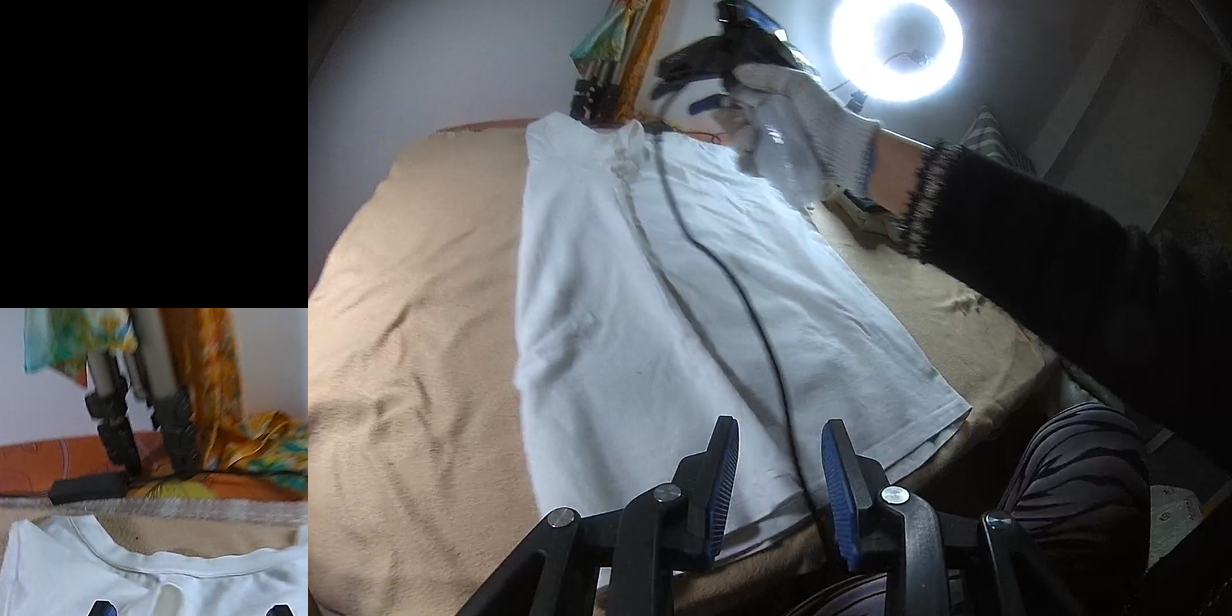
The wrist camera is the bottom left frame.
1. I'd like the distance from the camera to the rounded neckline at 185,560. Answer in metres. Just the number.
0.209
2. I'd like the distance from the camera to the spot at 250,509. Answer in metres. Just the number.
0.232
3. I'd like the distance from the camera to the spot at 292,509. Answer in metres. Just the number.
0.222
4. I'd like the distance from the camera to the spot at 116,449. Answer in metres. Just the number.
0.276
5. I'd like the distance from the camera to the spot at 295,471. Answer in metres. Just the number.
0.232
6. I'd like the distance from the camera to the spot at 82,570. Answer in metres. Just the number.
0.207
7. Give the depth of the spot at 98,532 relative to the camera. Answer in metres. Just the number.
0.233
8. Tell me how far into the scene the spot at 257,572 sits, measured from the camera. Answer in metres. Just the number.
0.188
